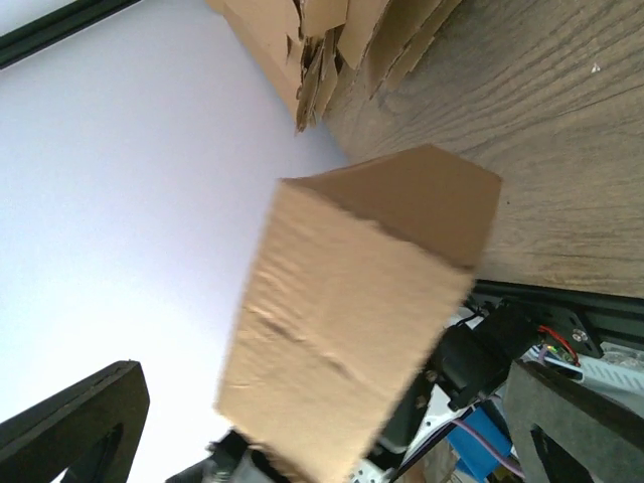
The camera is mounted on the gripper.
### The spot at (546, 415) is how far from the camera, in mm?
77 mm

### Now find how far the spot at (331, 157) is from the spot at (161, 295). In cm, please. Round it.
42 cm

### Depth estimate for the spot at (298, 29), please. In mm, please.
518 mm

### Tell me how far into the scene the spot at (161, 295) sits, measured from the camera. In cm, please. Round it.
70 cm

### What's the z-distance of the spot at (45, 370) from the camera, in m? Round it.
0.66 m

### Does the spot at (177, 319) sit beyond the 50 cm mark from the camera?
Yes

